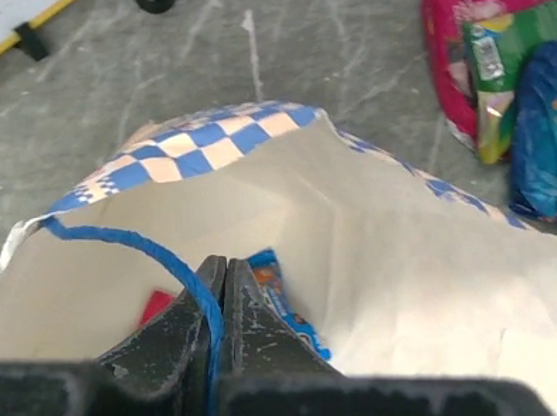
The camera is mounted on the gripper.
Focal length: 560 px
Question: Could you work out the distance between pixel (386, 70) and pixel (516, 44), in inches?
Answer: Approximately 5 in.

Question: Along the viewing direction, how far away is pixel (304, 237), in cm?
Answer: Approximately 50 cm.

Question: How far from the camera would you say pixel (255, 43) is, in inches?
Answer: Approximately 21 in.

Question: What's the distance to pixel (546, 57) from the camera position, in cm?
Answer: Approximately 48 cm.

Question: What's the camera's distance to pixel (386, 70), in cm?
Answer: Approximately 55 cm.

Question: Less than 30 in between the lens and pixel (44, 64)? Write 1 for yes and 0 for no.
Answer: 1

